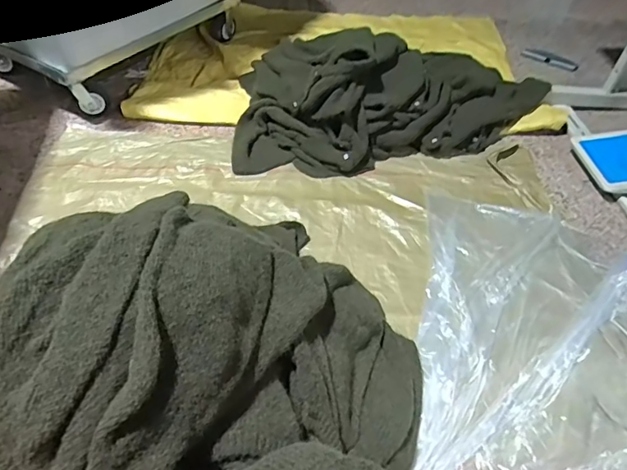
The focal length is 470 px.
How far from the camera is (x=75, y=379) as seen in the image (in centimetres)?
52.5

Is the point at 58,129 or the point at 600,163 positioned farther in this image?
the point at 58,129

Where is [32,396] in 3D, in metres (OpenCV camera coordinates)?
(-0.312, 0.179, 0.522)

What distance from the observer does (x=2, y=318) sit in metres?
0.549

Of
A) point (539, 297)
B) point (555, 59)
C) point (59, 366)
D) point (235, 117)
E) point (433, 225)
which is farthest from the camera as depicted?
point (555, 59)

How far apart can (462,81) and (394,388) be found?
0.949 m

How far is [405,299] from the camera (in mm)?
1068

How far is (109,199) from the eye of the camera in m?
1.207

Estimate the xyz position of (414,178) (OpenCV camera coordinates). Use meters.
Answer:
(0.285, -0.159, 1.331)

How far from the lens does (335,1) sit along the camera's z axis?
2034mm

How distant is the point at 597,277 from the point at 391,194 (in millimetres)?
531

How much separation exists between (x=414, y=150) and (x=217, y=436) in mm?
1003

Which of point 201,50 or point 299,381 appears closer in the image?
point 299,381

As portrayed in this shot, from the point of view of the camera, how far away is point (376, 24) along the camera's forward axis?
74.35 inches

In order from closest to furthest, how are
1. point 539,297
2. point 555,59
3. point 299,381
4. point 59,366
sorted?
1. point 59,366
2. point 299,381
3. point 539,297
4. point 555,59

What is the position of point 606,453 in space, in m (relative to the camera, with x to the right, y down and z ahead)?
(0.510, 0.379, 0.818)

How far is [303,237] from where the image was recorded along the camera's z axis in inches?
45.59

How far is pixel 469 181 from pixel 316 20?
100.7cm

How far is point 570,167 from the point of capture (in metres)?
1.333

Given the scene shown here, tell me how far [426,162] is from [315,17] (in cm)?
92.3

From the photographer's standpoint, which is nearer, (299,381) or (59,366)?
(59,366)

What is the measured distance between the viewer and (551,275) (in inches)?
43.15

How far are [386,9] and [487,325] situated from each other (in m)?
1.427
